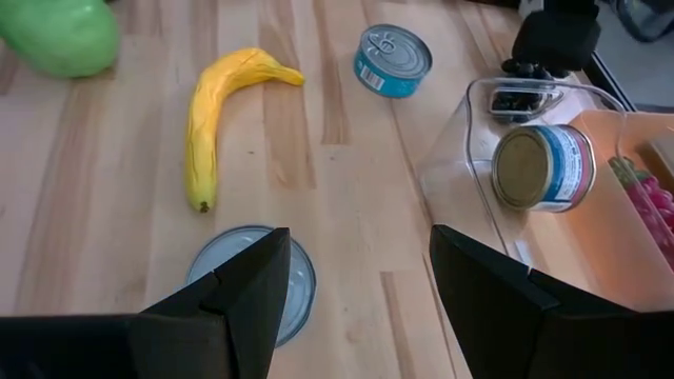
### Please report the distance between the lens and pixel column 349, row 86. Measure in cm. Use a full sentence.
The z-distance from the camera to pixel column 349, row 86 is 38.3 cm.

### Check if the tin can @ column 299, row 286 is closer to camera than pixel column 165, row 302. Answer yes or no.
No

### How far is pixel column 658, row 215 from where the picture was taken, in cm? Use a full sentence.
Measured from the camera, pixel column 658, row 215 is 34.7 cm away.

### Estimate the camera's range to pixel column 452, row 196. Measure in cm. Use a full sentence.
Pixel column 452, row 196 has a depth from the camera of 34.4 cm.

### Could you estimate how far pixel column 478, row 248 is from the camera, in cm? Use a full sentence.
The distance from the camera to pixel column 478, row 248 is 8.7 cm.

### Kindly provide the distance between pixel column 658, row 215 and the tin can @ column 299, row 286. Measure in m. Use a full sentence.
Measured in 3D, the distance from pixel column 658, row 215 to the tin can @ column 299, row 286 is 0.375 m.

